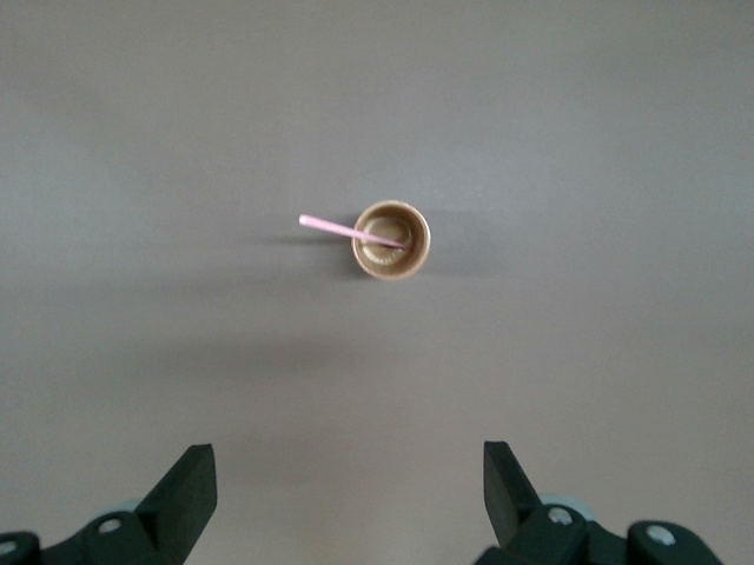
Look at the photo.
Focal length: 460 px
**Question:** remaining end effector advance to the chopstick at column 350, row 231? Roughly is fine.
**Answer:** 32 cm.

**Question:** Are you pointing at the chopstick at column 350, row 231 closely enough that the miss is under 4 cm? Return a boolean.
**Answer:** False

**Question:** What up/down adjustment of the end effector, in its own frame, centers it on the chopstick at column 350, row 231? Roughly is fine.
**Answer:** Up by 8 cm.

